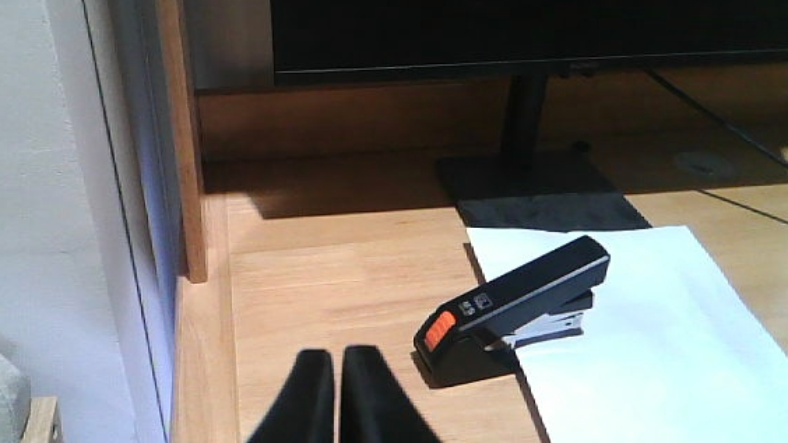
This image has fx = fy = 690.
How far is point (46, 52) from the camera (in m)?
0.458
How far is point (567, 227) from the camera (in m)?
0.662
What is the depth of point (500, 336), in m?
0.490
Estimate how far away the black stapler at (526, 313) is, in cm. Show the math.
Actual size ≈ 14.3 cm
Edges: (424, 364), (605, 274)
Size in the image = √((605 - 424)² + (364 - 274)²) = 202 px
Depth = focal length · actual size / size in the image = 690 · 14.3 / 202 = 48.8 cm
